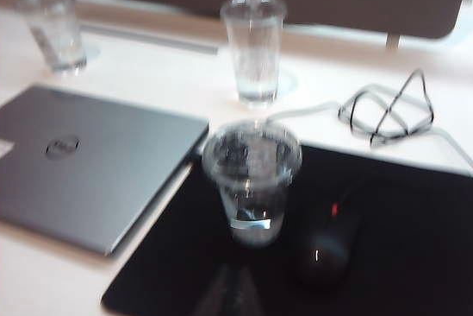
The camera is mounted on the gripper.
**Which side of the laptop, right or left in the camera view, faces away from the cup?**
Left.

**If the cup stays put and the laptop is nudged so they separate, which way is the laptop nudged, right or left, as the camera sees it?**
Left.

